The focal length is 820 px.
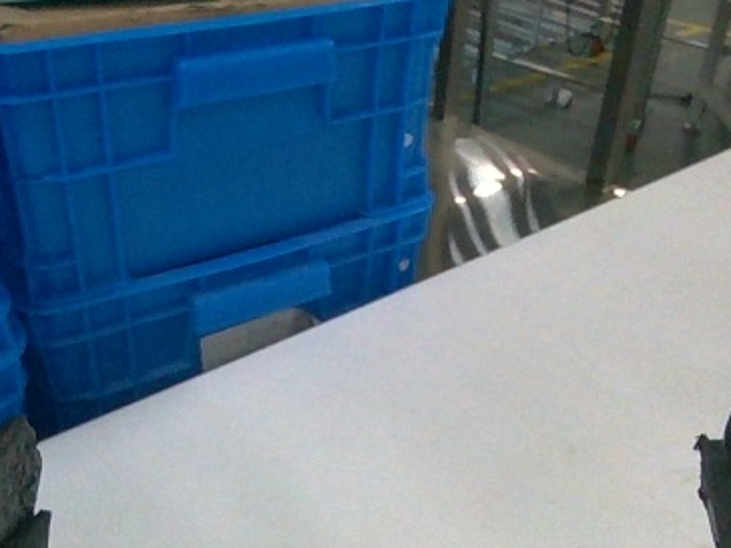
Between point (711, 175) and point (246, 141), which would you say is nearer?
point (246, 141)

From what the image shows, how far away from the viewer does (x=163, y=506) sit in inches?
16.35

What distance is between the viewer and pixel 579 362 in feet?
1.771

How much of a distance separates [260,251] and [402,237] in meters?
0.126

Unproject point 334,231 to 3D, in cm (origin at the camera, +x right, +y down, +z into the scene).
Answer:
(-2.3, -3.0, 58.0)

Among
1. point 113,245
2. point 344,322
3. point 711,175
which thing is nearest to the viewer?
point 113,245

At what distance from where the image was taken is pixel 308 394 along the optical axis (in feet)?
1.636

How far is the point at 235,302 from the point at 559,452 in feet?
0.736

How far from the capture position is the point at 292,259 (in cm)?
56.8

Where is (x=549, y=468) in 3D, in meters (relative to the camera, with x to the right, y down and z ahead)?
(0.100, 0.107, 0.452)

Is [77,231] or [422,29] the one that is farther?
[422,29]

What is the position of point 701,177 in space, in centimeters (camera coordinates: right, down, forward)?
(32.5, -9.4, 80.9)

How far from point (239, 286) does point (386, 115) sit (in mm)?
157

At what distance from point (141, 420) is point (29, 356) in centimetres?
9.4

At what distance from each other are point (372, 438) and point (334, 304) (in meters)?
0.163

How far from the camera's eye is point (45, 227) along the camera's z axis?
1.496ft

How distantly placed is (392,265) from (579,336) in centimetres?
15.0

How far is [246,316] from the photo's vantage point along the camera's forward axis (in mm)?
549

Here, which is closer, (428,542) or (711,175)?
(428,542)

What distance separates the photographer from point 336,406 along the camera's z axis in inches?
19.24

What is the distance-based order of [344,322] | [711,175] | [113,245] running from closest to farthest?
[113,245], [344,322], [711,175]

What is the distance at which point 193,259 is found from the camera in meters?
0.525

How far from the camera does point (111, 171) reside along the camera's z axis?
1.505 ft
